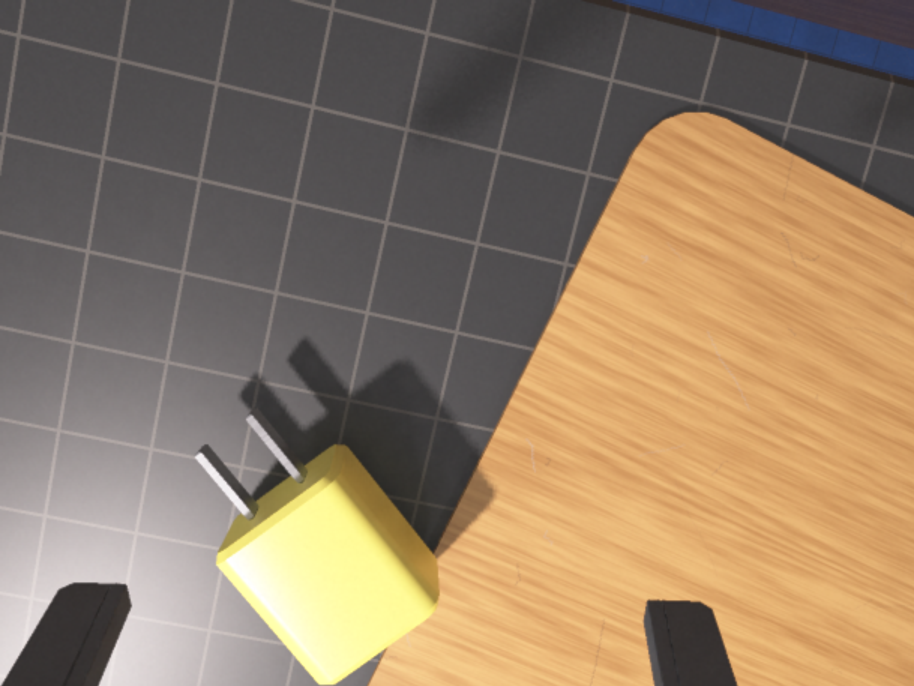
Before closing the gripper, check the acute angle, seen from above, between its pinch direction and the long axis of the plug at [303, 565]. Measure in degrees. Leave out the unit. 52
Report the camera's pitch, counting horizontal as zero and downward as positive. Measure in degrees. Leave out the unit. 80
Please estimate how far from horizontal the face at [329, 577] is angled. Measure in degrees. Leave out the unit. 0
